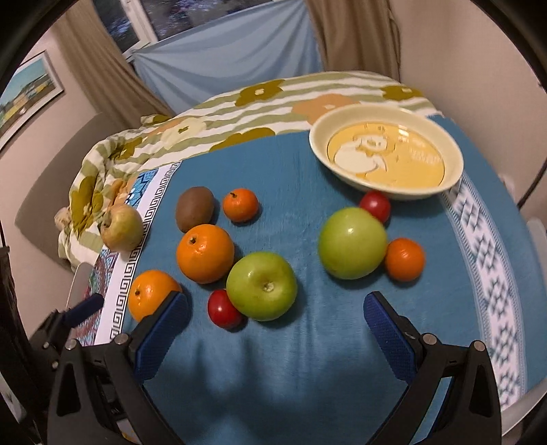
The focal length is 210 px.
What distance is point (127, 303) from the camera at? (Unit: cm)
21.3 cm.

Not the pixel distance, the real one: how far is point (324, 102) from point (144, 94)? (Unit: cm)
136.0 cm.

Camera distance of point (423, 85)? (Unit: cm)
71.0 cm.

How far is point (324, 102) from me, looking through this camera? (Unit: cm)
71.4 cm.

